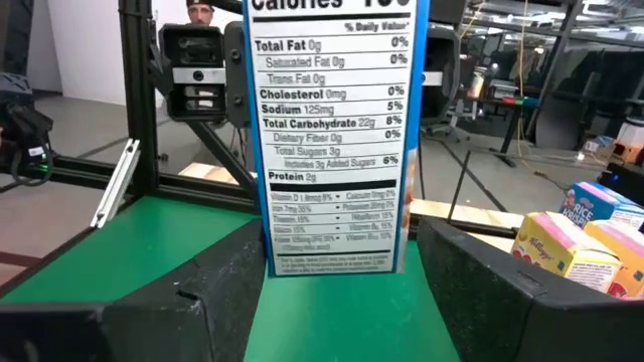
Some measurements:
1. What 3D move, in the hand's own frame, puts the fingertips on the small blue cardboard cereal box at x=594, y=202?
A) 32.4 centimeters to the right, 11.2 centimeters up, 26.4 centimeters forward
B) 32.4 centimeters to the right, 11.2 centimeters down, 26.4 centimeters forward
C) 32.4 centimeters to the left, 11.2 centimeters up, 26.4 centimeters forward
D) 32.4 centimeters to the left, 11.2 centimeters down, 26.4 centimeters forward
B) 32.4 centimeters to the right, 11.2 centimeters down, 26.4 centimeters forward
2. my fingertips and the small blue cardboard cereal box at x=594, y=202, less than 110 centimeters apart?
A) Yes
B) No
A) Yes
